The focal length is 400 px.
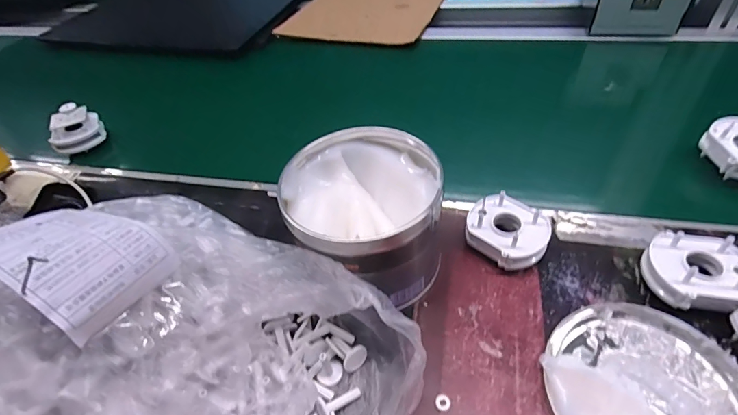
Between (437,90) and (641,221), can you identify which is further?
(437,90)

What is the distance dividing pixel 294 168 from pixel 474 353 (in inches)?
8.18

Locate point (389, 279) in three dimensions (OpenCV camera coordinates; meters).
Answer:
(0.017, 0.060, 0.332)

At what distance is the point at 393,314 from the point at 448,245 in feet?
0.422

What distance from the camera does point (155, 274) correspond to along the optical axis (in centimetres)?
25.3

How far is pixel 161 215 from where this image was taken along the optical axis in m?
0.306

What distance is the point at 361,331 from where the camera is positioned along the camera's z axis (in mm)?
316

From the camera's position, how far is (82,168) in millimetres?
513

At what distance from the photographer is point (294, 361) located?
0.295 metres

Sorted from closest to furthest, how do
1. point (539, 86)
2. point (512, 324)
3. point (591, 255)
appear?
point (512, 324)
point (591, 255)
point (539, 86)

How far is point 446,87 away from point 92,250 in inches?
26.52

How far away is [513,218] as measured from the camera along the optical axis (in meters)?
0.359

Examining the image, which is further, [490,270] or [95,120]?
[95,120]

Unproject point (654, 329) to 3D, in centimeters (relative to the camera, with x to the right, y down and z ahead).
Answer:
(21.8, 9.3, 30.3)

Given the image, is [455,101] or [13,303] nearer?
[13,303]

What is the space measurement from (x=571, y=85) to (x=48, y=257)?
2.558 ft

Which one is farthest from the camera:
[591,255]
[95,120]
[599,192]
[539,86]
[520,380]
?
[599,192]

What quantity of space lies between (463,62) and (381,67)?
0.499 ft

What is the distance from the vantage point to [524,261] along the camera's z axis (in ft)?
1.116

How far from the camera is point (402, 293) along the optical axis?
12.91 inches

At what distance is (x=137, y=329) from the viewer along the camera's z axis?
9.56 inches

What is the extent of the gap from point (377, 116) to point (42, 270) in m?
0.644

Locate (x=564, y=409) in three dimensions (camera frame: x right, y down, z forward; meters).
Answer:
(0.129, 0.133, 0.262)
